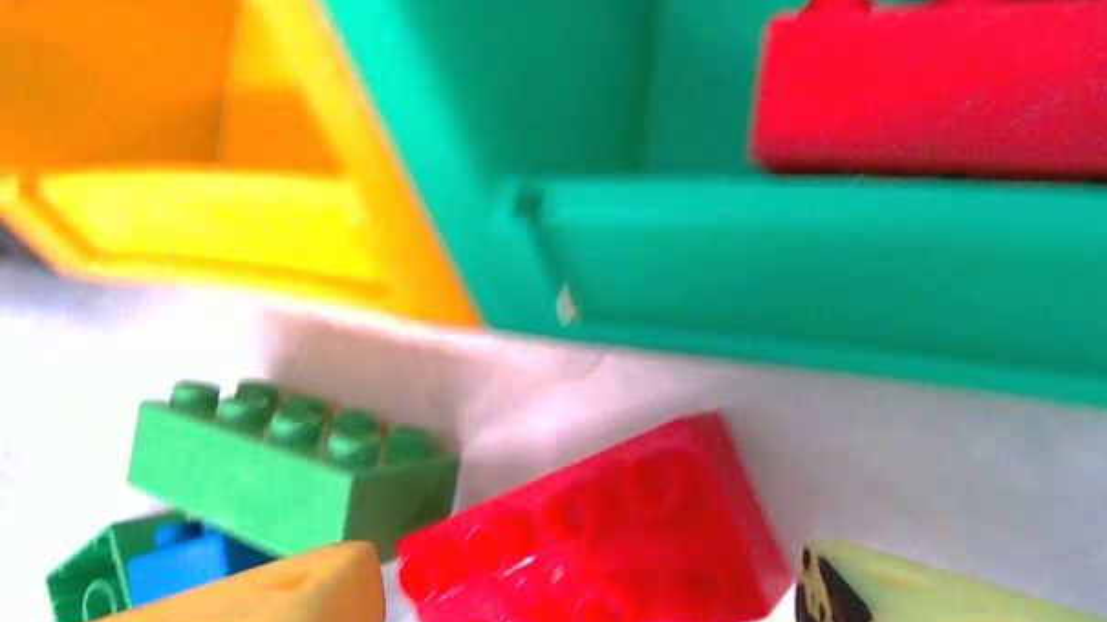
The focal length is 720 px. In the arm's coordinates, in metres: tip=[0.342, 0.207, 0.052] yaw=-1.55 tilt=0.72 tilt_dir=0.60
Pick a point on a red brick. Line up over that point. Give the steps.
Red brick: at (595, 553)
Where the gripper would land: (646, 548)
Error right in the picture ~ -0.008 m
Error up in the picture ~ -0.001 m
Picture right, in the arm's axes = (cos(yaw), sin(yaw)) = (cos(-1.55), sin(-1.55)) = (0.021, -1.000)
Picture up, in the arm's axes = (-sin(yaw), cos(yaw)) = (1.000, 0.021)
Move = error right * picture right + error up * picture up = -0.008 * (0.021, -1.000) + (-0.001) * (1.000, 0.021) = (-0.001, 0.008) m
New position = tip + move = (0.342, 0.207) + (-0.001, 0.008) = (0.341, 0.215) m
Length of the move = sqrt((-0.001)**2 + 0.008**2) = 0.008 m
Lined up to begin with (within 0.02 m)? 0.008 < 0.02, so yes
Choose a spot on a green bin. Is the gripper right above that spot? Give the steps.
Green bin: at (551, 70)
Where the gripper would land: (646, 548)
Error right in the picture ~ -0.002 m
Error up in the picture ~ 0.068 m
Picture right, in the arm's axes = (cos(yaw), sin(yaw)) = (cos(-1.55), sin(-1.55)) = (0.021, -1.000)
Picture up, in the arm's axes = (-sin(yaw), cos(yaw)) = (1.000, 0.021)
Move = error right * picture right + error up * picture up = -0.002 * (0.021, -1.000) + 0.068 * (1.000, 0.021) = (0.068, 0.003) m
New position = tip + move = (0.342, 0.207) + (0.068, 0.003) = (0.410, 0.210) m
Length of the move = sqrt(0.068**2 + 0.003**2) = 0.068 m
Lined up (within 0.02 m)? 0.068 >= 0.02, so no
